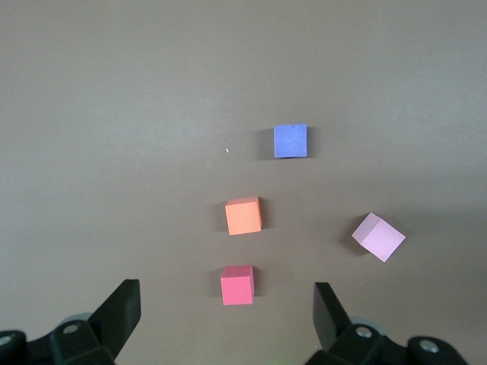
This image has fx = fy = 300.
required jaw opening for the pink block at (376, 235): 8 cm
